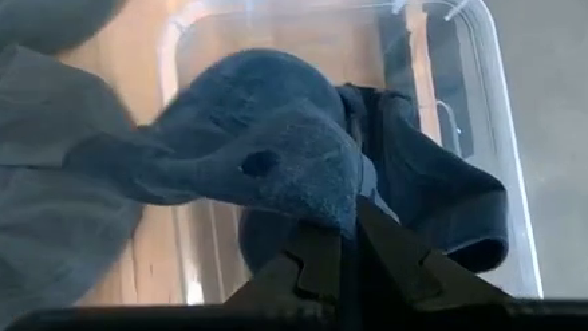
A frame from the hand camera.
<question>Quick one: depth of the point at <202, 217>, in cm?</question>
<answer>37.3 cm</answer>
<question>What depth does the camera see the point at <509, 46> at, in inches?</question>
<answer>50.3 in</answer>
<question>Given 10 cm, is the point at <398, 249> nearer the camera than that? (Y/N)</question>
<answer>Y</answer>
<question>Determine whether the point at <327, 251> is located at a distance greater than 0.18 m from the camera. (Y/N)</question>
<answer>N</answer>
